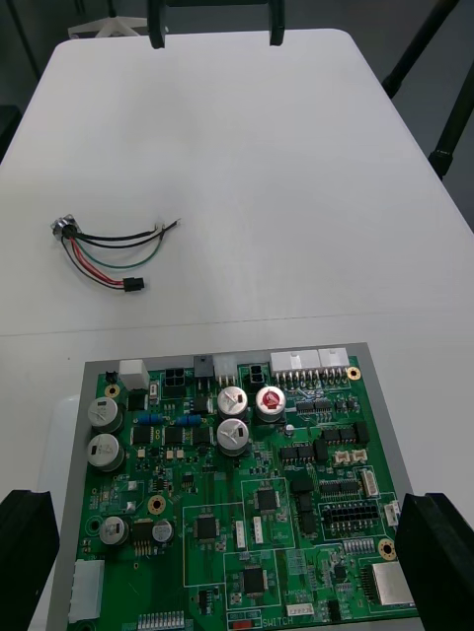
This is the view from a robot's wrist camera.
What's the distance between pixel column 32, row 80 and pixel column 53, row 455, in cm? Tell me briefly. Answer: The Euclidean distance from pixel column 32, row 80 to pixel column 53, row 455 measures 299.6 cm.
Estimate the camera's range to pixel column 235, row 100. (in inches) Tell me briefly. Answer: Pixel column 235, row 100 has a depth from the camera of 30.3 in.
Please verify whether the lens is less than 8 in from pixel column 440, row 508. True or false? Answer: True
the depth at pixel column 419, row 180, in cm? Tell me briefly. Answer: The distance between the lens and pixel column 419, row 180 is 60.8 cm.
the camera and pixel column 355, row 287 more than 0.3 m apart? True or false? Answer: True
